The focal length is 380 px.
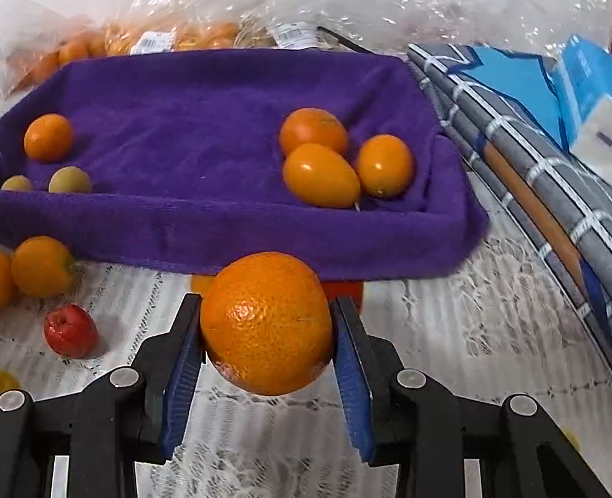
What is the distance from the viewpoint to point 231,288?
0.332ft

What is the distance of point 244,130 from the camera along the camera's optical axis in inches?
10.38

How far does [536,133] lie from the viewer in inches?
8.31

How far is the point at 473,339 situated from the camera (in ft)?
0.533

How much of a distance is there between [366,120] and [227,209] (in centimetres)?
15.4

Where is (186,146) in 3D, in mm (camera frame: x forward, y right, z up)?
(251, -83, 71)

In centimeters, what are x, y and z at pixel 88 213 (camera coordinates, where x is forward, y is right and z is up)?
(16.4, -10.5, 1.5)

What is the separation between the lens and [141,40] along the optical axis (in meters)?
0.358

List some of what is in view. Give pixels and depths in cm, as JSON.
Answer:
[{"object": "small red fruit", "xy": [71, 331], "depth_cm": 13.9}, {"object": "purple towel tray", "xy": [199, 242], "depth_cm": 17.0}]

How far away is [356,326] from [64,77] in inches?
14.19

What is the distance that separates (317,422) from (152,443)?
3.44 inches

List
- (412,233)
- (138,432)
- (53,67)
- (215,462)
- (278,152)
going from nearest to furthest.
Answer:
(138,432) → (215,462) → (412,233) → (278,152) → (53,67)

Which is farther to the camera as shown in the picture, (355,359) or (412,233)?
(412,233)

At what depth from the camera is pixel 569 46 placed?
0.865 ft

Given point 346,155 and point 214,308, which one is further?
point 346,155

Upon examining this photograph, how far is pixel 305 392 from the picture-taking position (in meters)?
0.147

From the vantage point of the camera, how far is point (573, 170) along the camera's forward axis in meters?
0.188

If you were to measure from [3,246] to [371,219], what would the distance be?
0.715 ft
